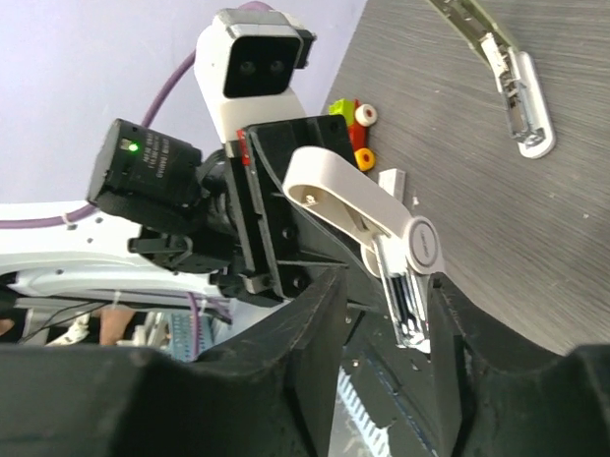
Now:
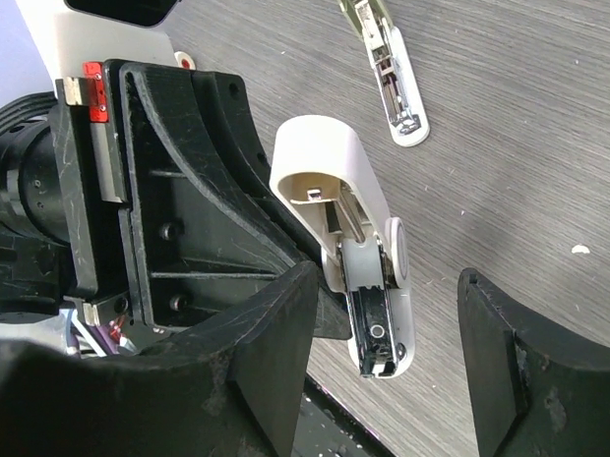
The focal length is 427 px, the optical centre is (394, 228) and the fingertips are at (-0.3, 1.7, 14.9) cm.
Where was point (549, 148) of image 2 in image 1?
out of view
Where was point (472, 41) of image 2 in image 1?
[597, 50]
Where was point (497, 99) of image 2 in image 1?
out of view
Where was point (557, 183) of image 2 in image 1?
out of view
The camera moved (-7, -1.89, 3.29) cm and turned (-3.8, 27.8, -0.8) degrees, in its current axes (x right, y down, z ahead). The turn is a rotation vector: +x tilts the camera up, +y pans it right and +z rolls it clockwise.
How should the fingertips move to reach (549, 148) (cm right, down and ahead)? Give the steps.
In image 1: out of view, so can't triangulate
Estimated depth ≈ 29.2 cm
Right of the camera = (x - centre x) · depth / focal length = (549 - 394) · 29.2 / 427 = 10.6 cm
Down from the camera = (y - centre y) · depth / focal length = (148 - 228) · 29.2 / 427 = -5.5 cm
From the fingertips = (right, down, depth) - fingertips = (10.6, -5.5, 29.2) - (-0.3, 1.7, 14.9) = (10.9, -7.2, 14.3) cm
Would closing now pinch that exact spot? no
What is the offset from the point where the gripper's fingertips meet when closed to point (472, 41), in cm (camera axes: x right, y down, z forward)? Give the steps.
In image 1: (597, 50)
Lens distortion: small
Corrected for the turn = (597, 50) rotated by (3.8, -27.8, 0.8) degrees = (381, 36)
Shift in x = 381 - 472 = -91 px
Pixels from centre = 381 - 394 = -13 px
Depth = (focal length · move right - pixels from centre · move ahead) / shift = (427 · (-7) - (-13) · 3.29) / (-91) = (-2989 - (-42.77)) / (-91) = -2946.23 / (-91) = 32.4 cm
Right of the camera = (x - centre x) · depth / focal length = (472 - 394) · 32.4 / 427 = 5.9 cm
Down from the camera = (y - centre y) · depth / focal length = (41 - 228) · 32.4 / 427 = -14.2 cm
From the fingertips = (right, down, depth) - fingertips = (5.9, -14.2, 32.4) - (-0.3, 1.7, 14.9) = (6.2, -15.9, 17.5) cm
Would closing now pinch that exact spot? no
